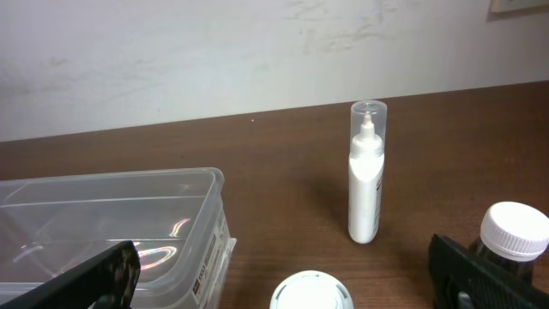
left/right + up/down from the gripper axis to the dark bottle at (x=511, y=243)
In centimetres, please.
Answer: Aligning the claw with the dark bottle at (x=511, y=243) in gripper coordinates takes 13.4 cm to the right and 3.9 cm down.
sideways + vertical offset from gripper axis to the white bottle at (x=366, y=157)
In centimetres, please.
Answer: Shift 8.3 cm to the right and 3.4 cm down.
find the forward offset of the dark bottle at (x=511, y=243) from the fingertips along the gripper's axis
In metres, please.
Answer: Looks like 0.049 m.
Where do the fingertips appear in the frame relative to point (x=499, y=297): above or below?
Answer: The fingertips appear above point (x=499, y=297) in the frame.
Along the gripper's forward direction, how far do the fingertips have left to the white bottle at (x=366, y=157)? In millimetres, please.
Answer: 151 mm more.
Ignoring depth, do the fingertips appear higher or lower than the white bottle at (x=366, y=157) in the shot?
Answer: The fingertips are lower in the shot.
